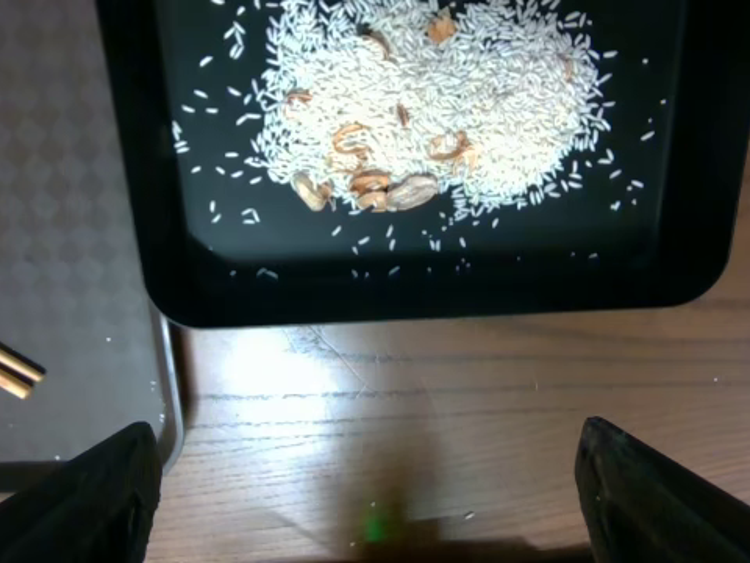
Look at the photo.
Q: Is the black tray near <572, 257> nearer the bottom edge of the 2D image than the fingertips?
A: No.
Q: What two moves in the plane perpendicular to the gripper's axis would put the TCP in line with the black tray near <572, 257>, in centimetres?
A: Right 11.4 cm; down 3.1 cm.
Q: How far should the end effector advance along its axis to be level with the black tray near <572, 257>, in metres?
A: 0.182 m.
